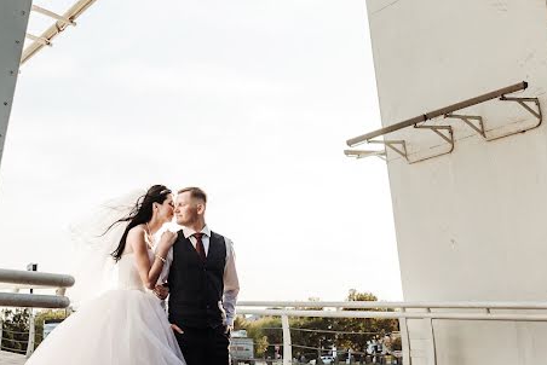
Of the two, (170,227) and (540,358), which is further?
(540,358)

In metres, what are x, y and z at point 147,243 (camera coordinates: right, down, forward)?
(-0.86, 0.42, 4.61)

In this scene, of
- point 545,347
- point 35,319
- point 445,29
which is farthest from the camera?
point 35,319

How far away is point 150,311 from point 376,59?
4.33m

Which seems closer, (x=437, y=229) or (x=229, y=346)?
(x=229, y=346)

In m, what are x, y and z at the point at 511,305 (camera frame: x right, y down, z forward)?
(1.89, 0.98, 5.56)

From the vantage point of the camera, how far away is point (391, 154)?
7326 millimetres

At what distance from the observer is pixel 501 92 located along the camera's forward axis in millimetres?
5931

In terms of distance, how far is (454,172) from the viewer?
22.1 feet

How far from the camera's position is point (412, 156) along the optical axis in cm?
714

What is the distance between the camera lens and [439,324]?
6.70 metres

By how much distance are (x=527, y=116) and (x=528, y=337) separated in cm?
191

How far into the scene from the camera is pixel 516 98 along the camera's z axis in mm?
5978

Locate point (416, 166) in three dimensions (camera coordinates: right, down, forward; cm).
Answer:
(145, -16, 710)

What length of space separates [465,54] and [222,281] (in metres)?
3.66

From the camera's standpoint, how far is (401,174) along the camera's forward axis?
23.8 feet

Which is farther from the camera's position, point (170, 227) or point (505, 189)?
point (505, 189)

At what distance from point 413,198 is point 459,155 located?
2.22ft

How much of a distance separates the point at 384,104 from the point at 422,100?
0.50 m

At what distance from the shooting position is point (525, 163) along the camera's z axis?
20.1 feet

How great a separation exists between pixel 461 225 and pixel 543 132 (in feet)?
3.83

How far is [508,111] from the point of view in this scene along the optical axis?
627cm

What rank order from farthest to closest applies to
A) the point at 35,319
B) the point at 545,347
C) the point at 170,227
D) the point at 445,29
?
the point at 35,319 > the point at 445,29 > the point at 545,347 > the point at 170,227
